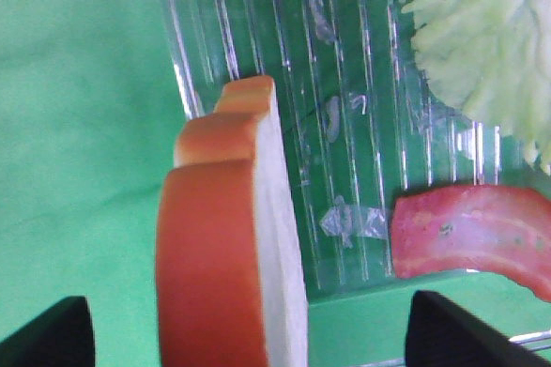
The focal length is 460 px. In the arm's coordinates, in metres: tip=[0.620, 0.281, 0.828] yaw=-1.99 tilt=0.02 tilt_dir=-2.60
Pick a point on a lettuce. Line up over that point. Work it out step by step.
Lettuce: pixel (482, 51)
Spot straight below the gripper: (241, 196)
Gap right in the picture ≈ 0.092 m
Gap up in the picture ≈ 0.065 m
Picture right, in the arm's axes = (cos(yaw), sin(yaw)) = (cos(-1.99), sin(-1.99)) = (-0.407, -0.913)
Picture up, in the arm's axes = (-sin(yaw), cos(yaw)) = (0.913, -0.407)
Move = gap right × picture right + gap up × picture up = 0.092 × (-0.407, -0.913) + 0.065 × (0.913, -0.407) = (0.022, -0.110) m
Goal = tip + move = (0.620, 0.281) + (0.022, -0.110) = (0.642, 0.171) m
Distance to move = √(0.022² + (-0.110)²) = 0.112 m
Lined up already (within 0.02 m)? 0.112 ≥ 0.02, so no
